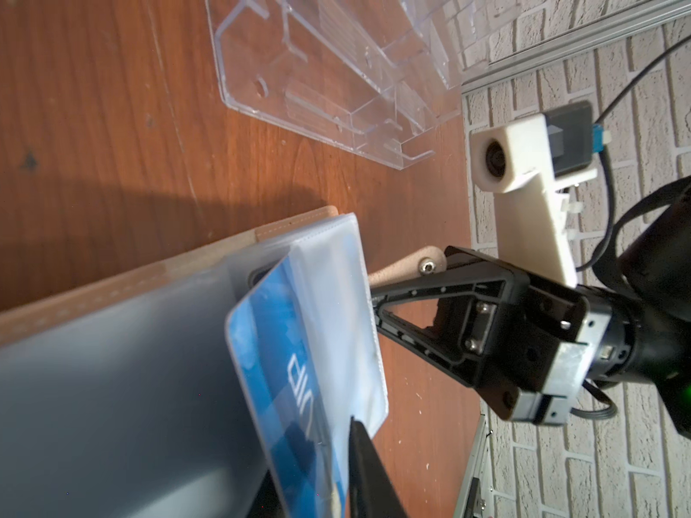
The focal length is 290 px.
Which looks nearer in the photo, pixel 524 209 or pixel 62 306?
pixel 62 306

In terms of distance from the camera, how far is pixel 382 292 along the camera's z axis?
165 mm

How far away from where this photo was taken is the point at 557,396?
0.15 metres

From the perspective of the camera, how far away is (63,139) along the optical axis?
0.212 feet

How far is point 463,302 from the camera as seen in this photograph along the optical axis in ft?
0.57

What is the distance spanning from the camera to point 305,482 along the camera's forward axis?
0.207ft

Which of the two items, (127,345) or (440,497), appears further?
(440,497)

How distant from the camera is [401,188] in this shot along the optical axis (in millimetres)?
269

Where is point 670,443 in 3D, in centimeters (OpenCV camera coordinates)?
(57.9, 30.8, 54.4)

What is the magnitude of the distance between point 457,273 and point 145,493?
158 millimetres

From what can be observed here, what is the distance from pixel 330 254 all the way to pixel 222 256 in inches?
1.61

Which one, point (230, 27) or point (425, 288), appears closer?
point (230, 27)

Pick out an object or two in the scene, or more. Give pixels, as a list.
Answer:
- clear acrylic rack (323, 89)
- blue credit cards (278, 359)

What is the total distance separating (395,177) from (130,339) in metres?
0.23

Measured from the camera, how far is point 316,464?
72mm

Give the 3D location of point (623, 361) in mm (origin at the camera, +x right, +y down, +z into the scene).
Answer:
(160, 55, 176)

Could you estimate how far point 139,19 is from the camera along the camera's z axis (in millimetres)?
82

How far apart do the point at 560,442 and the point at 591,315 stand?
0.67m
